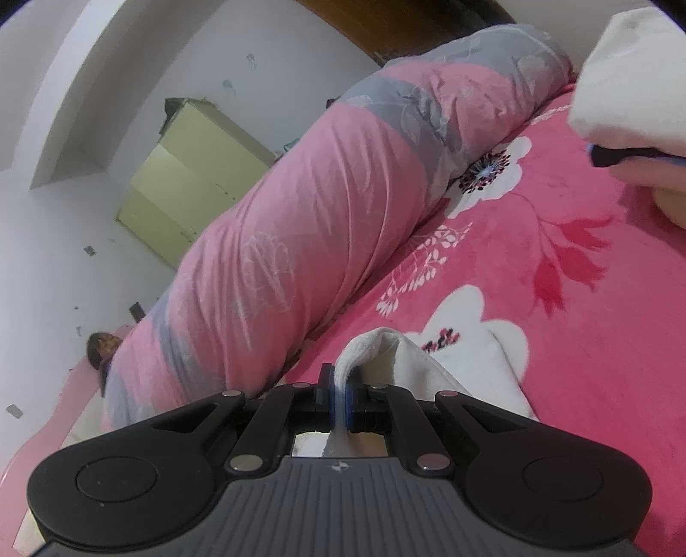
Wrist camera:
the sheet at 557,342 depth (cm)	23.7
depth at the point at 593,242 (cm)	25.6
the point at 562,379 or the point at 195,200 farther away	point at 195,200
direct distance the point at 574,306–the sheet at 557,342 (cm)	4.0
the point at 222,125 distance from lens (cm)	175.7
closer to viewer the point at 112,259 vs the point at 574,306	point at 574,306
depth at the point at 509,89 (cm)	47.2
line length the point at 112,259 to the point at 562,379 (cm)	227.8
